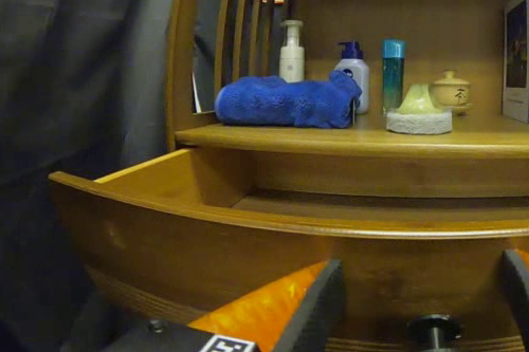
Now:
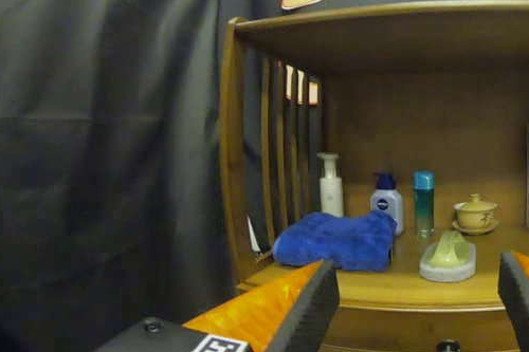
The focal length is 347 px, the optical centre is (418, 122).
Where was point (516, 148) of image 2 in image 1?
[493, 34]
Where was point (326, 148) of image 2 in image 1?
[291, 19]
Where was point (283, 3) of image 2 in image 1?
out of view
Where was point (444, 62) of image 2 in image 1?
out of view
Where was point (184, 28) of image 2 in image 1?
out of view
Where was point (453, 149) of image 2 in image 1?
[425, 29]
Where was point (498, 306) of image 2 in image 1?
[482, 151]
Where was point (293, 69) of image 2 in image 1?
out of view
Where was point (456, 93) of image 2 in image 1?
out of view
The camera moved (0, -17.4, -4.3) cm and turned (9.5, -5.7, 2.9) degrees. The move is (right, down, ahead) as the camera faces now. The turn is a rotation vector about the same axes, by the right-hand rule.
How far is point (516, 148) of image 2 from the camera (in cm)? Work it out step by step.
Match in image 1: (493, 34)
Lens distortion: too large to triangulate
Depth ≈ 74.7 cm
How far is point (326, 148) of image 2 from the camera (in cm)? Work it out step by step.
Match in image 1: (291, 19)
Lens distortion: too large to triangulate
Depth ≈ 77.4 cm
